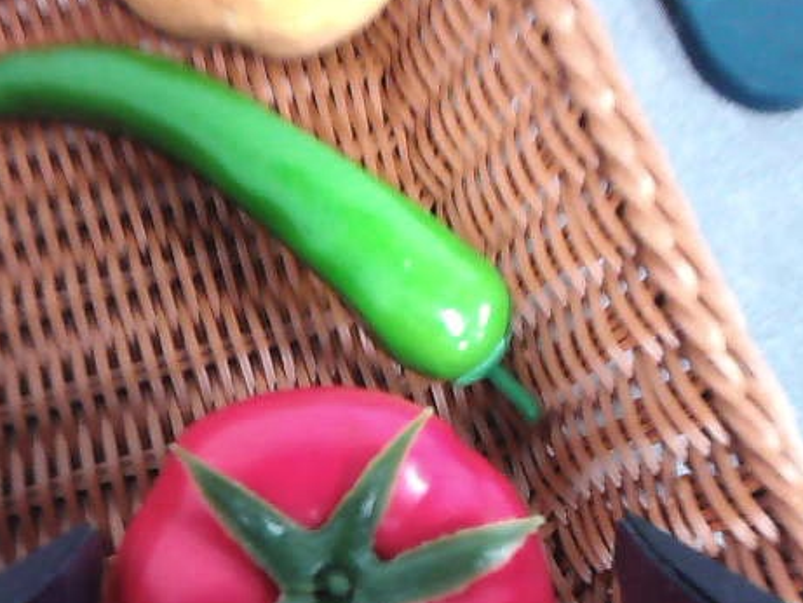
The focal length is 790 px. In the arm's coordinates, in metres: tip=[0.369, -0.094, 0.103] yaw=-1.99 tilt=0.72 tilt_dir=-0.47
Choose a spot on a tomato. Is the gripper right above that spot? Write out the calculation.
Tomato: at (192, 593)
Going straight down, the gripper lands at: (367, 541)
Error right in the picture ≈ -0.027 m
Error up in the picture ≈ -0.009 m
Picture right, in the arm's axes = (cos(yaw), sin(yaw)) = (cos(-1.99), sin(-1.99)) = (-0.407, -0.913)
Picture up, in the arm's axes = (-sin(yaw), cos(yaw)) = (0.913, -0.407)
Move = error right * picture right + error up * picture up = -0.027 * (-0.407, -0.913) + (-0.009) * (0.913, -0.407) = (0.003, 0.028) m
Target = tip + move = (0.369, -0.094) + (0.003, 0.028) = (0.372, -0.066) m
Length of the move = sqrt(0.003^2 + 0.028^2) = 0.028 m
Lined up (within 0.02 m)? 0.028 >= 0.02, so no
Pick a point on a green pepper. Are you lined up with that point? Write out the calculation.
Green pepper: at (436, 302)
Going straight down, the gripper lands at: (367, 541)
Error right in the picture ≈ 0.017 m
Error up in the picture ≈ 0.055 m
Picture right, in the arm's axes = (cos(yaw), sin(yaw)) = (cos(-1.99), sin(-1.99)) = (-0.407, -0.913)
Picture up, in the arm's axes = (-sin(yaw), cos(yaw)) = (0.913, -0.407)
Move = error right * picture right + error up * picture up = 0.017 * (-0.407, -0.913) + 0.055 * (0.913, -0.407) = (0.043, -0.038) m
Target = tip + move = (0.369, -0.094) + (0.043, -0.038) = (0.412, -0.132) m
Length of the move = sqrt(0.043^2 + (-0.038)^2) = 0.057 m
Lined up (within 0.02 m)? 0.057 >= 0.02, so no
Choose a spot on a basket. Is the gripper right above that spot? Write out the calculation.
Basket: at (28, 297)
Going straight down, the gripper lands at: (367, 541)
Error right in the picture ≈ -0.081 m
Error up in the picture ≈ 0.067 m
Picture right, in the arm's axes = (cos(yaw), sin(yaw)) = (cos(-1.99), sin(-1.99)) = (-0.407, -0.913)
Picture up, in the arm's axes = (-sin(yaw), cos(yaw)) = (0.913, -0.407)
Move = error right * picture right + error up * picture up = -0.081 * (-0.407, -0.913) + 0.067 * (0.913, -0.407) = (0.094, 0.047) m
Target = tip + move = (0.369, -0.094) + (0.094, 0.047) = (0.463, -0.047) m
Length of the move = sqrt(0.094^2 + 0.047^2) = 0.105 m
Lined up (within 0.02 m)? 0.105 >= 0.02, so no
